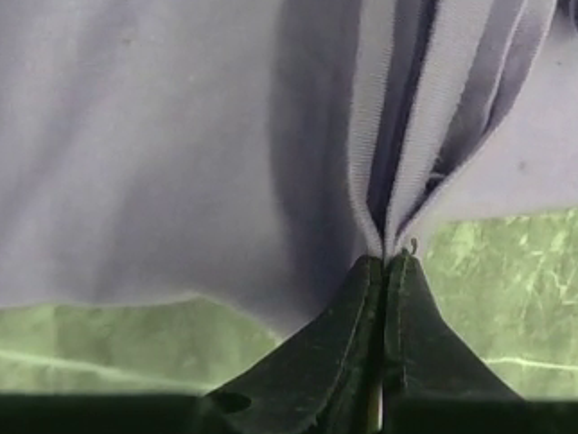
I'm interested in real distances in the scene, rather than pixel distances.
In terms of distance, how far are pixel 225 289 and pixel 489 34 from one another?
0.095 metres

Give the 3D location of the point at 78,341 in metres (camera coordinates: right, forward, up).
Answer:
(-0.057, 0.209, -0.034)

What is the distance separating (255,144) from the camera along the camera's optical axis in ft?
0.596

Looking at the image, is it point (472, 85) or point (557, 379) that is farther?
point (557, 379)

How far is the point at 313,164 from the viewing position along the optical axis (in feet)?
0.595

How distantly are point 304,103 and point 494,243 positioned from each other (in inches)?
4.48

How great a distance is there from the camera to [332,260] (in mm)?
183

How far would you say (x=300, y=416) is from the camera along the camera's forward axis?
7.1 cm

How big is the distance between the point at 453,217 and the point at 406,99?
0.095 metres

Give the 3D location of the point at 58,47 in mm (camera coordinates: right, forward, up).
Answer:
(-49, 162, 37)

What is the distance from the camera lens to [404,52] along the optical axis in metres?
0.153

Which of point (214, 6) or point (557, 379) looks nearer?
point (214, 6)

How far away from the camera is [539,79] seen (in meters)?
0.219

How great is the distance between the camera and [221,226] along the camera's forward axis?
18.8 cm

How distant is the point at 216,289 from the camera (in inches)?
7.67

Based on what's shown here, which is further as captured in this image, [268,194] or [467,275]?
[467,275]

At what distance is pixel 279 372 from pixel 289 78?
10.3 centimetres

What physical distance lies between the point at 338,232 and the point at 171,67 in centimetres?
5.5

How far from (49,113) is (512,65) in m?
0.108

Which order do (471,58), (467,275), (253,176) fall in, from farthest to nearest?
1. (467,275)
2. (253,176)
3. (471,58)

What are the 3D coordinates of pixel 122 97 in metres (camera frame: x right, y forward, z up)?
(-0.038, 0.171, 0.028)

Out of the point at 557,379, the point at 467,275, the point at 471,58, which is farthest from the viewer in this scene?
the point at 557,379

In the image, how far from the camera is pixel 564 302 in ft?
0.947
